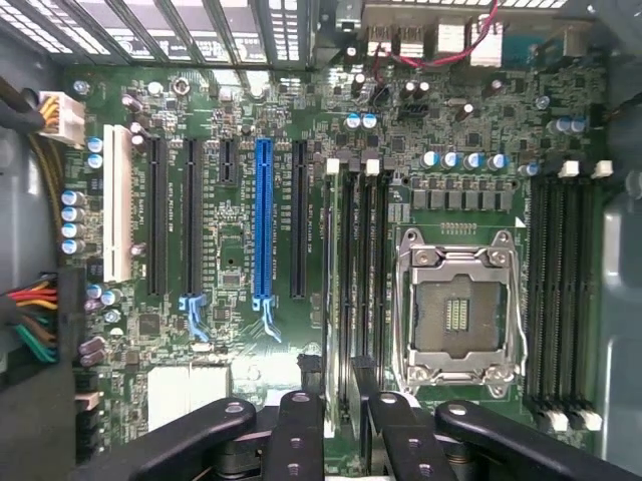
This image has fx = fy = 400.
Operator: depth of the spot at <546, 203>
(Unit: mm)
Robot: 240mm
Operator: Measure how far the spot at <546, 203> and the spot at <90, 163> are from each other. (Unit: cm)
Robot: 26.9cm
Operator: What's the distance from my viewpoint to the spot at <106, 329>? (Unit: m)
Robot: 0.233m
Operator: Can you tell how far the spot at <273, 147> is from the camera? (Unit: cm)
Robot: 23.2cm
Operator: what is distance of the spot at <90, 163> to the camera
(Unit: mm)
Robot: 221mm
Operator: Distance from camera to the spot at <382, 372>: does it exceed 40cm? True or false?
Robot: false
